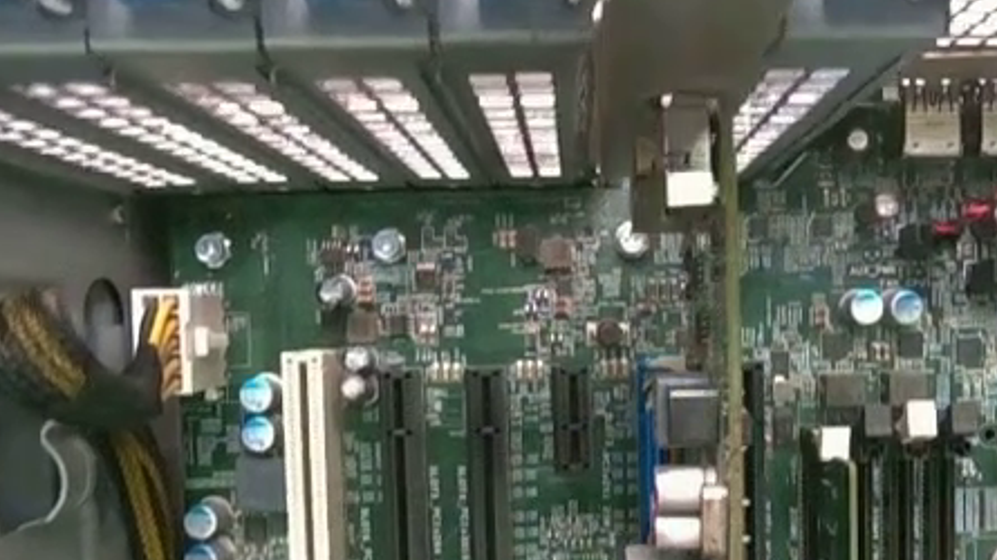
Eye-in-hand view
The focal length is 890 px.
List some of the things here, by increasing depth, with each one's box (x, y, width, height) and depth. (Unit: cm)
- white power connector: [130, 287, 99, 109]; 19.5 cm
- blue capacitor: [237, 372, 45, 42]; 20.4 cm
- blue capacitor: [240, 414, 38, 41]; 20.5 cm
- blue capacitor: [181, 497, 54, 45]; 20.6 cm
- black PCI slot: [551, 365, 43, 108]; 20.6 cm
- blue capacitor: [883, 289, 42, 38]; 21.2 cm

